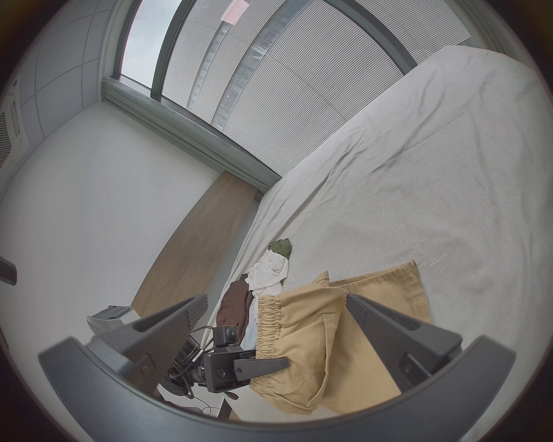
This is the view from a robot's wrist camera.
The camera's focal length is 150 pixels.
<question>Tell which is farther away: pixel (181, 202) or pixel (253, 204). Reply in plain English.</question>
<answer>In this photo, of pixel (181, 202) and pixel (253, 204), the more distant one is pixel (253, 204).</answer>
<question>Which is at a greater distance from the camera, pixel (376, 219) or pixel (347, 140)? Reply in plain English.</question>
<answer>For pixel (376, 219) versus pixel (347, 140), the deeper object is pixel (347, 140).</answer>
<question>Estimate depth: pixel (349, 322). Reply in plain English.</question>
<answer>Looking through the camera, pixel (349, 322) is about 20.3 centimeters away.</answer>
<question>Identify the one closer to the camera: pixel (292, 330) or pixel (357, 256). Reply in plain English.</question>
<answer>Of pixel (292, 330) and pixel (357, 256), nearest the camera position is pixel (292, 330).</answer>
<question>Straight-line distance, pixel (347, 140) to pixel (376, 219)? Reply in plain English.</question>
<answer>The vector from pixel (347, 140) to pixel (376, 219) has a length of 54.3 centimeters.</answer>
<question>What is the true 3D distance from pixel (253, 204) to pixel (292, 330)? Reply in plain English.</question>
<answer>The distance separating pixel (253, 204) and pixel (292, 330) is roughly 138.7 centimeters.</answer>
